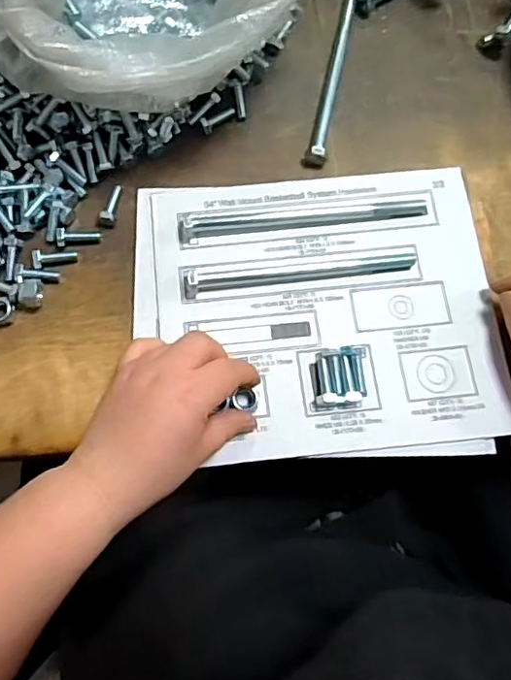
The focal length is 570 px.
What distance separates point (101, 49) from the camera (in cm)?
32.6

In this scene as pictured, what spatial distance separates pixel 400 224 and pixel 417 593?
0.836 feet

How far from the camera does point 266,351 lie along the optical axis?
38.5 centimetres

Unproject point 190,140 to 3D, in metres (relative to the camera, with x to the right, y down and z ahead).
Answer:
(-0.049, -0.153, 0.420)

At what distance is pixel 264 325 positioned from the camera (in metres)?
0.39

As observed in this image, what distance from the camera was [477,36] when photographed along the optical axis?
45.5 centimetres

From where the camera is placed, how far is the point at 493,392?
15.27 inches

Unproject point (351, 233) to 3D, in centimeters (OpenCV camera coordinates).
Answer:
(6.7, -7.6, 40.5)

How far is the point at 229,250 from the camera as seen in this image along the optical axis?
39.7 centimetres

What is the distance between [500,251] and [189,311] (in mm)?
227

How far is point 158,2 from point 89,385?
0.887 ft

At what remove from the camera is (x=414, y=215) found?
41.1 centimetres

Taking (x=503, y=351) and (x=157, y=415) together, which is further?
(x=503, y=351)

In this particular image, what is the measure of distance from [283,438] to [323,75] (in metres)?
0.28

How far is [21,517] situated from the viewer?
0.945ft

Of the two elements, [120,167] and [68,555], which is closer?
[68,555]

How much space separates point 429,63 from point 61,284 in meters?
0.34

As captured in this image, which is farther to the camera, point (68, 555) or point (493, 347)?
point (493, 347)

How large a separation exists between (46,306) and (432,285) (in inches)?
10.50

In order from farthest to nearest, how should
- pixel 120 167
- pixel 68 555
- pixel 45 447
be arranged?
pixel 120 167
pixel 45 447
pixel 68 555

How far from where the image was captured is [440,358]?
391 millimetres

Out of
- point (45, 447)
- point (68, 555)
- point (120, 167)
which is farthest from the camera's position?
point (120, 167)

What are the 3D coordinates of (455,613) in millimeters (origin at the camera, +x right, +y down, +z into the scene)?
(73, 101, 231)
